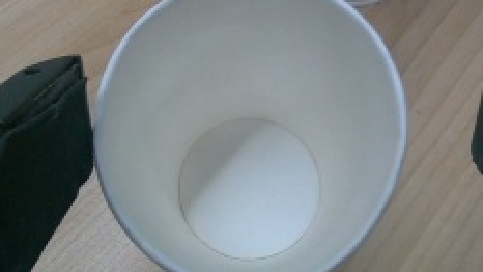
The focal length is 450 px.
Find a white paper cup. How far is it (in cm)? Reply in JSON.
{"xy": [249, 127], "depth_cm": 18.3}
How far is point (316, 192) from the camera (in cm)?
17.2
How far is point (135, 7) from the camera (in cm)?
20.9
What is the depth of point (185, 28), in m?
0.124
